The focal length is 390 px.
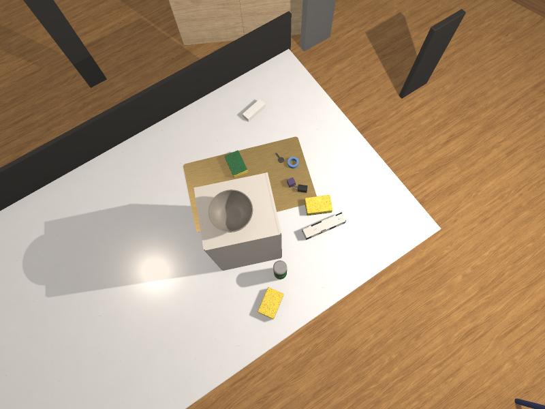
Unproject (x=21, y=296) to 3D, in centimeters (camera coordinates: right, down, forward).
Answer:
(-102.4, 37.4, 157.8)

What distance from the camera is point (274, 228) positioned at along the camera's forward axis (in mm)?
1241

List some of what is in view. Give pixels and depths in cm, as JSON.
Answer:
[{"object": "block", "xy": [254, 110], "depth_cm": 180.6}, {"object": "sponge", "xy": [318, 205], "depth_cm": 163.3}, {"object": "can", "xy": [280, 269], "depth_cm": 144.9}]

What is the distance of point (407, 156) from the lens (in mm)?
2498

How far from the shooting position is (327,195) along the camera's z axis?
5.405ft

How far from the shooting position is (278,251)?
146.3 cm

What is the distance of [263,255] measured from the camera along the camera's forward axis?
1483 mm

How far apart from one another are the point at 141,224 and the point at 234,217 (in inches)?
23.81

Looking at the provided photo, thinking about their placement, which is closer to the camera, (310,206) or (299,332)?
(310,206)

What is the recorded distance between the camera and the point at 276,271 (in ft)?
4.748

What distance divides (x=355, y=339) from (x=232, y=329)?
0.917 meters

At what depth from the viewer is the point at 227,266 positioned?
1.519 m

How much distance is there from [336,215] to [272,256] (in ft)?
1.069

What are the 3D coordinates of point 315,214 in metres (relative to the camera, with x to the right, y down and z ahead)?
(0.185, 0.042, 1.651)

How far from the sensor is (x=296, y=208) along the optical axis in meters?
1.668

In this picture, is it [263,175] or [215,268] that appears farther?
[215,268]

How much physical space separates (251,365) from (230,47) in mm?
1621
